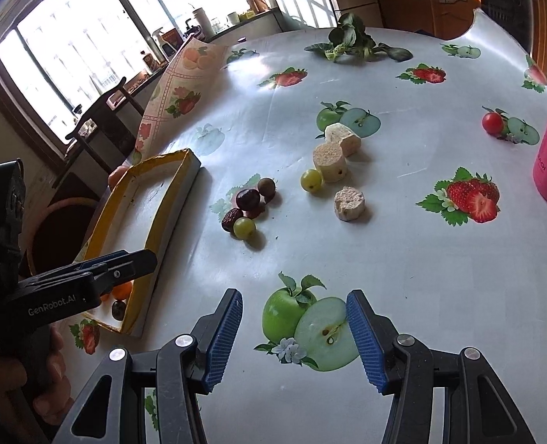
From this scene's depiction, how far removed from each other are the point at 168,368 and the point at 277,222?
0.208 meters

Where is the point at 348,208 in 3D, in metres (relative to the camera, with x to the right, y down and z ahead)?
(0.069, -0.013, 0.214)

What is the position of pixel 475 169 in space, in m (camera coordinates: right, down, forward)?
(0.216, -0.060, 0.187)

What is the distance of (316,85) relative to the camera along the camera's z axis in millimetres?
358

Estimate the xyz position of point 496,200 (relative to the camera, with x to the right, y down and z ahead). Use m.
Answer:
(0.216, -0.025, 0.158)

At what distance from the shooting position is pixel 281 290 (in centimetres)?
21.0

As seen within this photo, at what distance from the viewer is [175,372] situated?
59mm

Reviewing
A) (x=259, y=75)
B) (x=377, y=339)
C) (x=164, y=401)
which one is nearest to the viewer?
(x=164, y=401)

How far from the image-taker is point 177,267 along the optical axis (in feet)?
0.928

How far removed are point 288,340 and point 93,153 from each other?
139.1cm

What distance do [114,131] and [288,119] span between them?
121.1 cm

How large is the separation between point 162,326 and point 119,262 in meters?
0.136

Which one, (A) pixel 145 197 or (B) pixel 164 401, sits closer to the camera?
(B) pixel 164 401

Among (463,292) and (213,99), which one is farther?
(213,99)

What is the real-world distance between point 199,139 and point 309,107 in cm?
21.7

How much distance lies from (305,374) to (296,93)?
395 mm

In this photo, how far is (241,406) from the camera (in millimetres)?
156

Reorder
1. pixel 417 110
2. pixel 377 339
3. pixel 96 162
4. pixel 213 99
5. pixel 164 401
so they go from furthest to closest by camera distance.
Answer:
pixel 96 162 > pixel 213 99 > pixel 417 110 > pixel 377 339 > pixel 164 401

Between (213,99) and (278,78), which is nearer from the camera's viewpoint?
(278,78)

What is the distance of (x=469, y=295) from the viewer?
132 mm

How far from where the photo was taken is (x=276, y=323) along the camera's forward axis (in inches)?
7.54

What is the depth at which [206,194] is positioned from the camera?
1.115ft

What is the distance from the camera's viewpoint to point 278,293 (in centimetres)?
20.9
